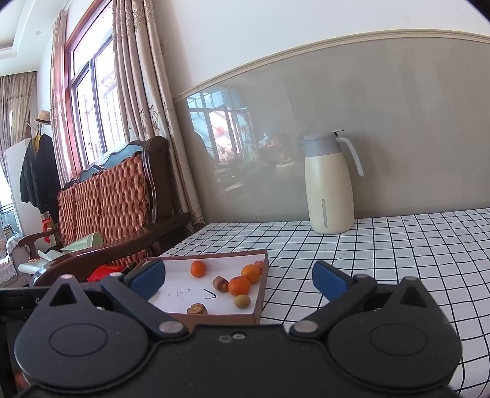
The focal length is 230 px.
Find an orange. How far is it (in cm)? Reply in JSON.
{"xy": [239, 285], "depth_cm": 41.6}
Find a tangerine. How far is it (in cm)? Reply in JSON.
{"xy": [250, 271], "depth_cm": 45.3}
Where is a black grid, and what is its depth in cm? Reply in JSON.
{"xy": [390, 249], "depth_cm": 43.4}
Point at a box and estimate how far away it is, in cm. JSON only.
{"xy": [181, 290], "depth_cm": 47.7}
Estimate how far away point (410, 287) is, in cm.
6.8
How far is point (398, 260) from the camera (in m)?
0.384
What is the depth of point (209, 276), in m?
0.516
